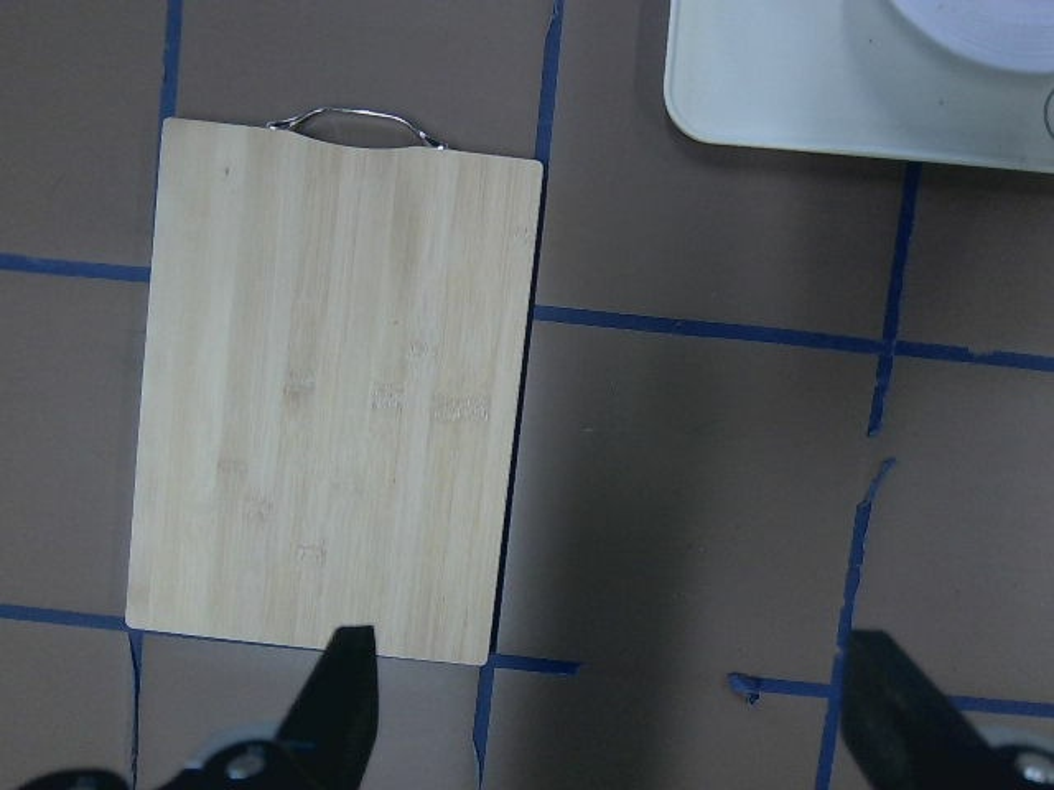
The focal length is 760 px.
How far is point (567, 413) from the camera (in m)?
0.511
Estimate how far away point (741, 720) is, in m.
0.529
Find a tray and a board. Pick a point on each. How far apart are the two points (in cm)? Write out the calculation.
Tray: pixel (824, 99), depth ≈ 48.8 cm
Board: pixel (338, 379), depth ≈ 50.3 cm
Difference in the image plane ≈ 36.2 cm
Depth difference = 50.3 − 48.8 = 1.5 cm
Distance = √(difference in the image plane² + depth difference²) = √(36.2² + 1.5²) = 36.2 cm
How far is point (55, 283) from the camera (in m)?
0.504
